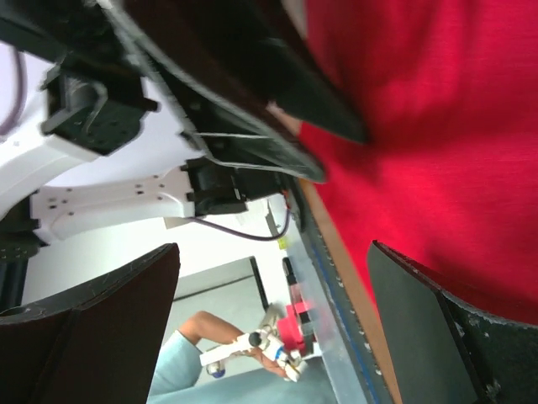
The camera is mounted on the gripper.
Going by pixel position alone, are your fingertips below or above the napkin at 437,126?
In the image, the fingertips are below the napkin at 437,126.
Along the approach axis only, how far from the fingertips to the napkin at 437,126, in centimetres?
About 1.3cm along the axis.
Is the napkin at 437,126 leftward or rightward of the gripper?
It's right for the napkin at 437,126.
